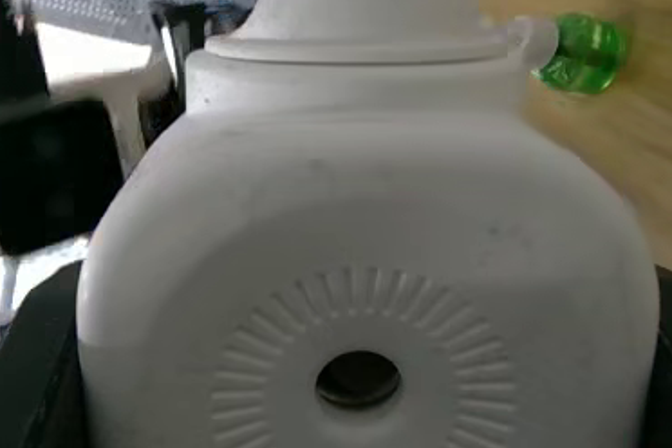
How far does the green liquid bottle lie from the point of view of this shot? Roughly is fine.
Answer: roughly 41 cm
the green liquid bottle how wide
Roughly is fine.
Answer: roughly 4 cm
